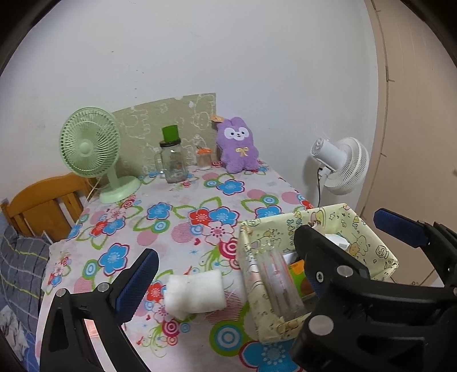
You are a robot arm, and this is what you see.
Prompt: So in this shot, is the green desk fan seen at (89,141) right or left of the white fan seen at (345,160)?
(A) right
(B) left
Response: B

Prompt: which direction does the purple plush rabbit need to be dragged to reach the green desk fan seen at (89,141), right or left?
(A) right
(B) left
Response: B

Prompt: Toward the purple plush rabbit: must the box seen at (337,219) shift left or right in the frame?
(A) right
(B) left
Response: B

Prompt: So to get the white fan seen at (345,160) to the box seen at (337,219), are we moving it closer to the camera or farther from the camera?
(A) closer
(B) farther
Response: A

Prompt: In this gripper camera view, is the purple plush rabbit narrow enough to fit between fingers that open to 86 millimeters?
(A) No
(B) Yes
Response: A

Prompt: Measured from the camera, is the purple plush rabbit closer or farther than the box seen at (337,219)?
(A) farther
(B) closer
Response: A

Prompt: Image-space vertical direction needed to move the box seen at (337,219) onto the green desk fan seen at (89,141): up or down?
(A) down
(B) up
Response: B

